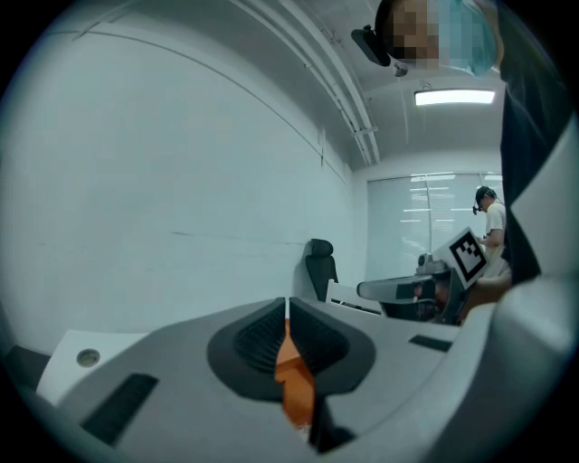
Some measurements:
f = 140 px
distance from the point at 392,199 to the point at 227,233 (meters)? Round it. Reply in plain English. -> 2.6 m
Let me know the depth of the point at 330,152. Give it in meters. Round it. Reply in plain English. -> Around 1.7 m.
the depth at the point at 227,233 (meters)? Round it. Reply in plain English. -> Roughly 0.7 m.
How far is the point at 330,152 away from the point at 346,212 (meters)? Round it. Reply in plain English. -> Looks like 1.0 m.
Which is more close to camera, the point at 315,271 or the point at 314,233? Reply in plain English. -> Looks like the point at 315,271.
Estimate how far from the lens the point at 392,199 is. Give it in meters. Round it. Reply in plain English. -> That's 2.1 m.
Depth to the point at 346,212, please. Give it in meters. Round it. Reply in plain English. -> That's 2.1 m.
